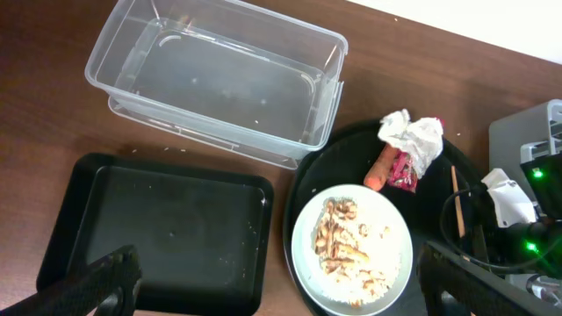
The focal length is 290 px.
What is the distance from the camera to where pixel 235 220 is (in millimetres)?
424

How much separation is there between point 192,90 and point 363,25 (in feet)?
1.166

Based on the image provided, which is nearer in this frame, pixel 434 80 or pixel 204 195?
pixel 204 195

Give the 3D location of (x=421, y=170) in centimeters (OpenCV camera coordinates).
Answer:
(23.2, 2.0, 47.1)

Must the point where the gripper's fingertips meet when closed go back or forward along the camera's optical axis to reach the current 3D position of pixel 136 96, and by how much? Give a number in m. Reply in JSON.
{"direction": "forward", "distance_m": 0.261}

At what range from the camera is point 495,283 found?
0.217 feet

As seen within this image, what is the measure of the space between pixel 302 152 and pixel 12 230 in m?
0.405

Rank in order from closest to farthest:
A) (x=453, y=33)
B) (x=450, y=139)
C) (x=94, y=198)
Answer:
(x=94, y=198) → (x=450, y=139) → (x=453, y=33)

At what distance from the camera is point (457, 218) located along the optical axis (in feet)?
1.564

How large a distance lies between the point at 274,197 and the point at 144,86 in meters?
0.276

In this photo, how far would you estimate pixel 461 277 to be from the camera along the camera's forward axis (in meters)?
0.074

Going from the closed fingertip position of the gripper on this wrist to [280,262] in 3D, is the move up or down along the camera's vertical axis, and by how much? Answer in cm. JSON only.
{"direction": "down", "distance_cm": 12.0}

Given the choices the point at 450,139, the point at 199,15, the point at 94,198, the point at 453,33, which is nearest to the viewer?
the point at 94,198

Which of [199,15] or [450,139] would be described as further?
[450,139]

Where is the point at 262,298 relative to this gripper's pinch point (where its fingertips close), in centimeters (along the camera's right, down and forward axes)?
(-2.6, 16.6, 30.9)

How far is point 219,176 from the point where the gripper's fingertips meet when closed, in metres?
0.346

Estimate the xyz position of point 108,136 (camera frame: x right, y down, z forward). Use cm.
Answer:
(-26.4, -3.4, 43.2)

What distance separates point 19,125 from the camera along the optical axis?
41.7 cm

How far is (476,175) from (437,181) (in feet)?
0.226

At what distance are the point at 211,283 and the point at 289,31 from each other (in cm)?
38.5

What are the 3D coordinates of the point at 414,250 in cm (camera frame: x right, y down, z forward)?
(21.3, 14.7, 45.4)

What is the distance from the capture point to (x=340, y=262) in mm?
417

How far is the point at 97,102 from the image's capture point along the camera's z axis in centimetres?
44.3

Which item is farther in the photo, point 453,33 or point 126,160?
point 453,33

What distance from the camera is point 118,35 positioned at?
0.388 meters

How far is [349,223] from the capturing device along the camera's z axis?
0.433 metres

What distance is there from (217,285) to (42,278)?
21.0 centimetres
